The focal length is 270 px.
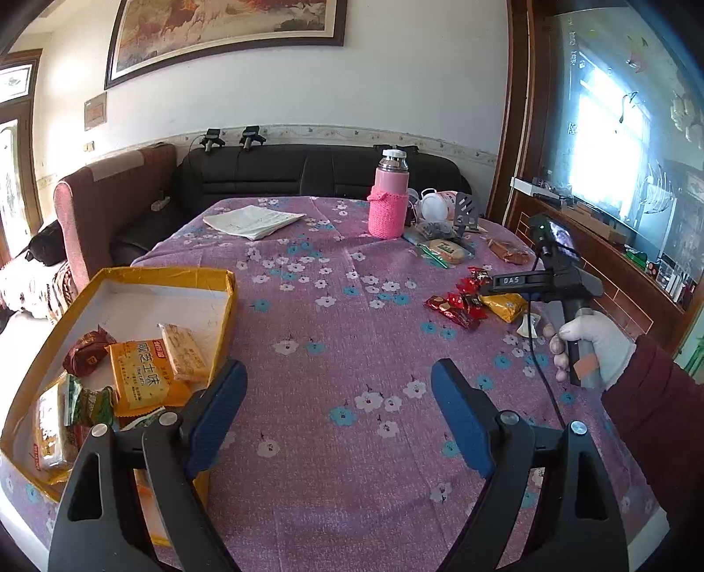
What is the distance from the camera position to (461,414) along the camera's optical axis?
81 mm

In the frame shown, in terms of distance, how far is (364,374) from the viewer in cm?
27.2

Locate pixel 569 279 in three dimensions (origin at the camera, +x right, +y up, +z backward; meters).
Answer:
(0.246, 0.010, -0.211)

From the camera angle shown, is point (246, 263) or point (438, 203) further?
point (438, 203)

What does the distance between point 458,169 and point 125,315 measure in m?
1.812

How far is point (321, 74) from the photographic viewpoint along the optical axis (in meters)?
1.337

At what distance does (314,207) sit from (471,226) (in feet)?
1.312

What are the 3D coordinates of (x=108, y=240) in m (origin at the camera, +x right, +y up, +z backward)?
(-1.199, 0.253, -1.015)

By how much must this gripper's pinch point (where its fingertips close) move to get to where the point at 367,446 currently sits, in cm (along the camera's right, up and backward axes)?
(2.4, -9.9, -7.2)

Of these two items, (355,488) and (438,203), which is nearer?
(355,488)

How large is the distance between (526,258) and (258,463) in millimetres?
638

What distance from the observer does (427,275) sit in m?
0.450

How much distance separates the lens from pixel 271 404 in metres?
0.229

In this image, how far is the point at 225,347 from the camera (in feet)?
0.849

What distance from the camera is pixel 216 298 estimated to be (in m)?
0.344

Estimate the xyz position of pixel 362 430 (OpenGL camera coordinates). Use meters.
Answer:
(0.021, -0.125, -0.216)

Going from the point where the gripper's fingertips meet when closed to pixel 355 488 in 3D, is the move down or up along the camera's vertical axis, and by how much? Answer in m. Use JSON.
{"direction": "down", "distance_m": 0.119}

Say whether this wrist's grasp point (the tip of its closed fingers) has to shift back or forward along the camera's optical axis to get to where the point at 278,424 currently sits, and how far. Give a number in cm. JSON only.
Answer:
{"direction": "forward", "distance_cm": 8.2}

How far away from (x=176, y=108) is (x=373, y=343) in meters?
2.073

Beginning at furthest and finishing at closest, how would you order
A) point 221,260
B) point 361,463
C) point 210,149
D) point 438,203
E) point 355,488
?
point 210,149 → point 438,203 → point 221,260 → point 361,463 → point 355,488

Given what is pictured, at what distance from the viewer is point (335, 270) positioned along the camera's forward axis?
43.5 cm

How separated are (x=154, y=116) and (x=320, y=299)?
82.51 inches

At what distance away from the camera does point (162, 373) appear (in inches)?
8.11

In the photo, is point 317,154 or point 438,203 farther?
point 317,154

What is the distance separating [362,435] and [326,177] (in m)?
1.473

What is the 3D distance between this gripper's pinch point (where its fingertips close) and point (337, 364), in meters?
0.156

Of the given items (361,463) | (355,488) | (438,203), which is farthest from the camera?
(438,203)
